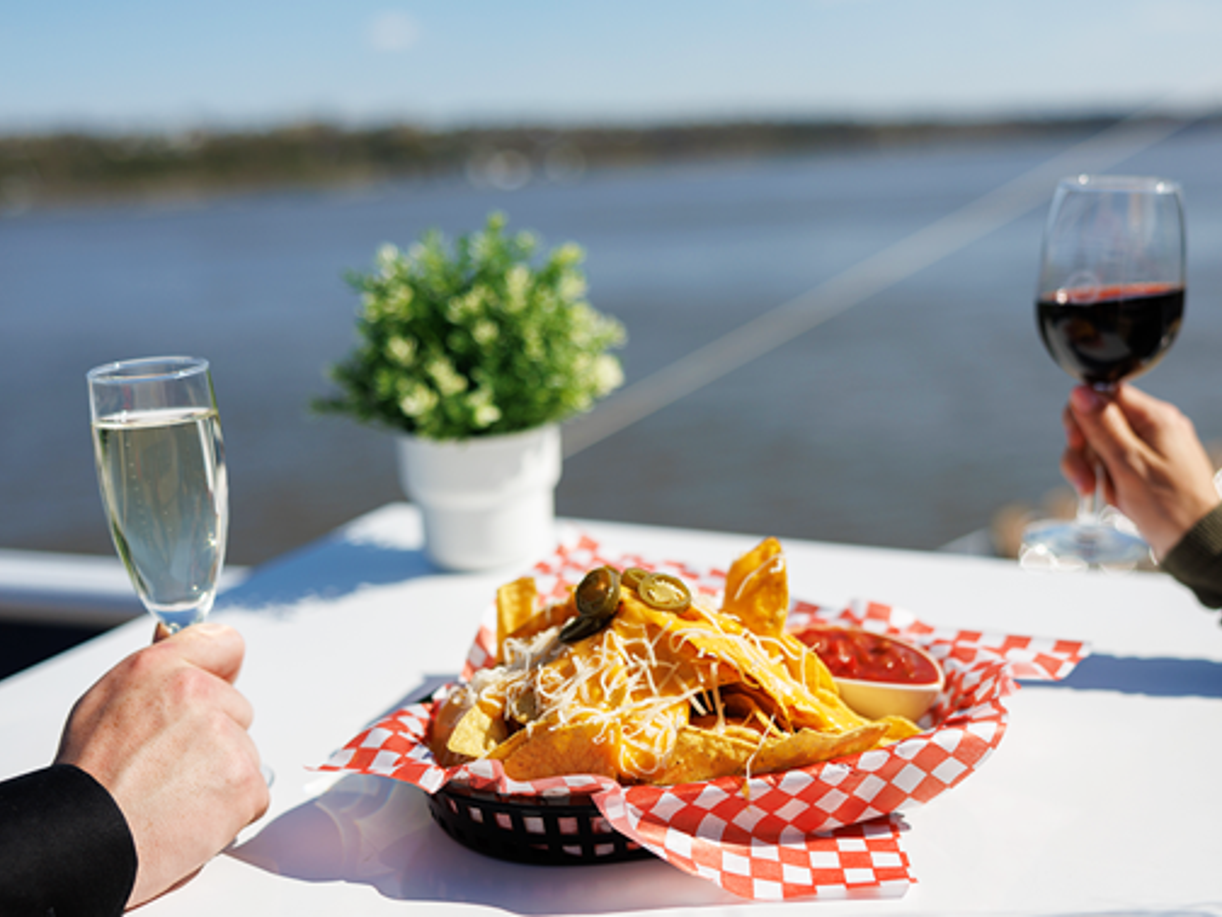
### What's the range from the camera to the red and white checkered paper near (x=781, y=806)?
600 mm

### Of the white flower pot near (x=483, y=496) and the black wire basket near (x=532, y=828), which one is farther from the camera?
the white flower pot

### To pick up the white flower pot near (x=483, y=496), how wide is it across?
87 mm

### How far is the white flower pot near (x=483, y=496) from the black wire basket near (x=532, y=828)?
408 mm

